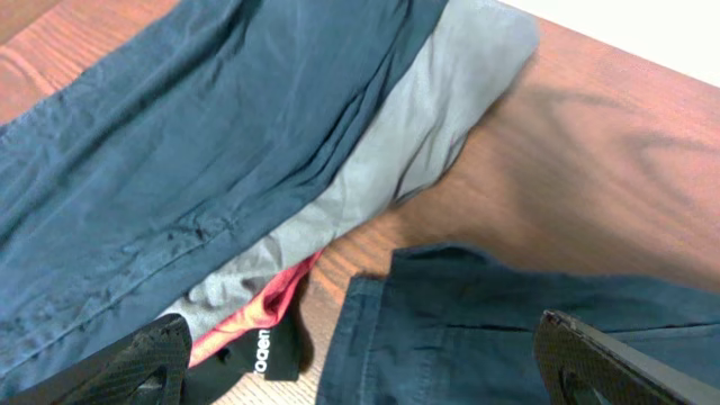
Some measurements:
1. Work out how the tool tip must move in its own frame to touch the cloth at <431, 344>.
4.7 cm to the right / 12.3 cm down / 10.9 cm forward
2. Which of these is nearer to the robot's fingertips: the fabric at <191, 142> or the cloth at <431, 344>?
the cloth
